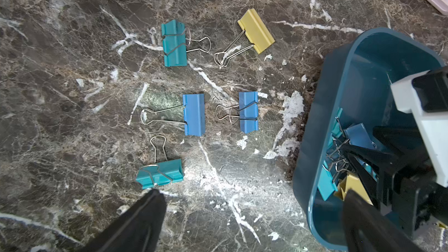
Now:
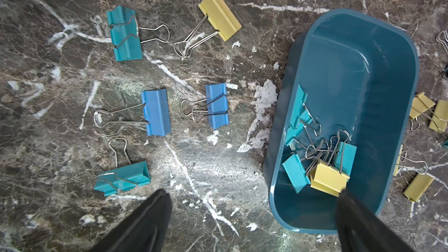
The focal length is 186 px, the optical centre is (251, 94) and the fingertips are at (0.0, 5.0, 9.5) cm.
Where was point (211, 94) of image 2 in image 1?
[245, 100]
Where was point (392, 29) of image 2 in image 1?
[426, 50]
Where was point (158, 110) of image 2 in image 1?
[196, 113]
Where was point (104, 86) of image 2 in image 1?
[151, 88]
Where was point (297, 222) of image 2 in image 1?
[332, 238]
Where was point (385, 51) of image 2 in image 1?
[412, 70]
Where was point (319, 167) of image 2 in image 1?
[348, 179]
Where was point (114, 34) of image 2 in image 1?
[165, 43]
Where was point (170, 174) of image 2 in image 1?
[201, 174]
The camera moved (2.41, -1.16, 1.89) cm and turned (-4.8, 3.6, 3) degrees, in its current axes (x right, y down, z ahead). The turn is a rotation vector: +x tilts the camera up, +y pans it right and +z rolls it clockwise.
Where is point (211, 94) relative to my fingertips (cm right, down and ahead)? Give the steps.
In image 1: (245, 100)
Lens distortion: small
With the camera's turn undone = (245, 100) rotated by (4.8, -3.6, -3) degrees = (233, 85)
Disparity in x = 233 - 211 = 22 px
Pixels from centre = 233 - 251 = -18 px
Depth = (focal length * move right - pixels from centre * move ahead) / disparity = (186 * 2.41 - (-18) * 1.89) / 22 = (448.26 - (-34.02)) / 22 = 482.28 / 22 = 21.9 cm
Right of the camera = (x - centre x) * depth / focal length = (211 - 251) * 21.9 / 186 = -4.7 cm
Down from the camera = (y - centre y) * depth / focal length = (94 - 94) * 21.9 / 186 = 0.0 cm
From the fingertips = (right, down, depth) - fingertips = (-4.7, 0.0, 21.9) - (0.0, 5.0, 9.5) = (-4.7, -5.0, 12.4) cm
Would the fingertips close on that exact spot? no
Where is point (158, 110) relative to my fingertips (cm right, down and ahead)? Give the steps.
In image 1: (196, 113)
Lens distortion: small
With the camera's turn undone = (196, 113) rotated by (4.8, -3.6, -3) degrees = (184, 101)
Disparity in x = 184 - 158 = 26 px
Pixels from centre = 184 - 251 = -67 px
Depth = (focal length * move right - pixels from centre * move ahead) / disparity = (186 * 2.41 - (-67) * 1.89) / 26 = (448.26 - (-126.63)) / 26 = 574.89 / 26 = 22.1 cm
Right of the camera = (x - centre x) * depth / focal length = (158 - 251) * 22.1 / 186 = -11.1 cm
Down from the camera = (y - centre y) * depth / focal length = (110 - 94) * 22.1 / 186 = 1.9 cm
From the fingertips = (right, down, depth) - fingertips = (-11.1, 1.9, 22.1) - (0.0, 5.0, 9.5) = (-11.1, -3.1, 12.6) cm
Would the fingertips close on that exact spot? no
